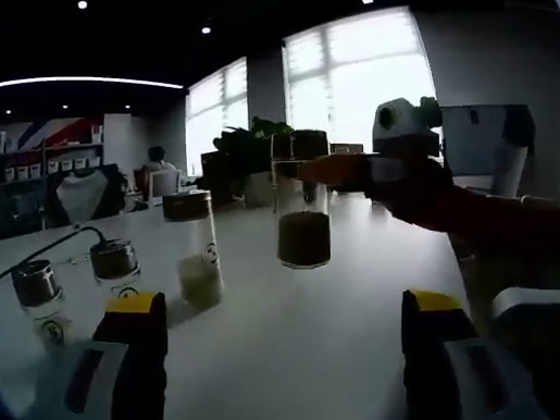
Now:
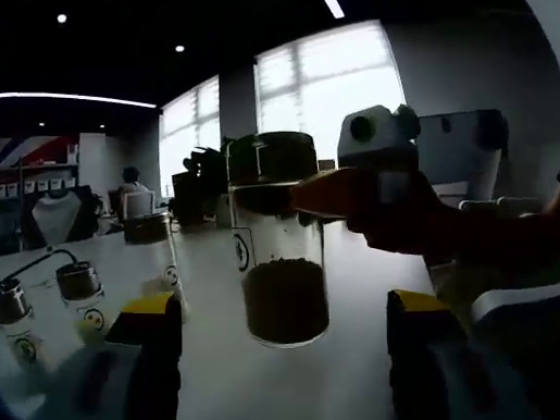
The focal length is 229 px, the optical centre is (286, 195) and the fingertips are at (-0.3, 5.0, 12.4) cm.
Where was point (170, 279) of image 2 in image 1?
[210, 256]
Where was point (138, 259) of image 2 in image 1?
[173, 237]
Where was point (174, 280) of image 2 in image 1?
[214, 258]
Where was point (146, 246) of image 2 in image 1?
[183, 224]
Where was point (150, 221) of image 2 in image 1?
[190, 198]
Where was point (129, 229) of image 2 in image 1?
[168, 206]
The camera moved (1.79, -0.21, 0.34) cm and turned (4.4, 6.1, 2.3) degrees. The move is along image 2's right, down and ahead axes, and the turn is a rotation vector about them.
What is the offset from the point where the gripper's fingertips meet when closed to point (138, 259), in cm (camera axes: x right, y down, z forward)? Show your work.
In image 1: (173, 237)
Lens distortion: too large to triangulate
Depth by eye ≈ 18.4 cm
Right of the camera ≈ -14.5 cm
Down from the camera ≈ 6.2 cm
Offset = (right, down, depth) − fingertips = (-14.5, 6.2, 18.4) − (-0.3, 5.0, 12.4) = (-14.2, 1.2, 6.0) cm
Between the fingers? no
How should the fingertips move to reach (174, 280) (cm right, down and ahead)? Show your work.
In image 1: (214, 258)
Lens distortion: too large to triangulate
Depth by eye ≈ 20.4 cm
Right of the camera ≈ -11.5 cm
Down from the camera ≈ 8.7 cm
Offset = (right, down, depth) − fingertips = (-11.5, 8.7, 20.4) − (-0.3, 5.0, 12.4) = (-11.2, 3.7, 8.0) cm
Between the fingers? no
